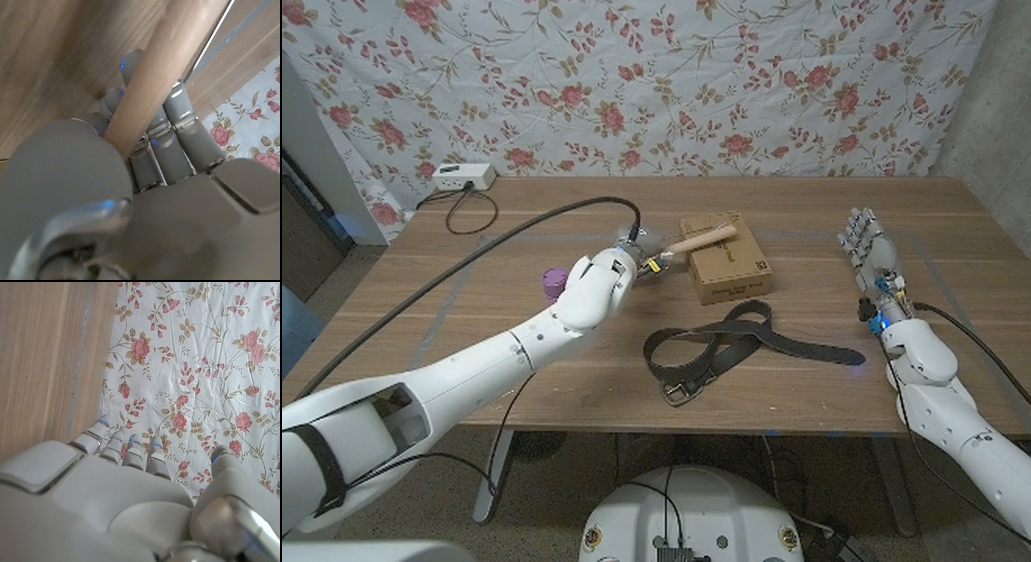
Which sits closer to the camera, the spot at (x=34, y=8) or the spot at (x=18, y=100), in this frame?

the spot at (x=34, y=8)

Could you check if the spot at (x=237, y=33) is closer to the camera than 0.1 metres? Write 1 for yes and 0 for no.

0

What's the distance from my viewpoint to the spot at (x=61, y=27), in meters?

0.099 metres

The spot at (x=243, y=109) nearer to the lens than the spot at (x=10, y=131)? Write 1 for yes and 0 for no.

0

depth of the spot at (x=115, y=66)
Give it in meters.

0.146 metres

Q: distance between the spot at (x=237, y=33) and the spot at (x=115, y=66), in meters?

0.174 metres

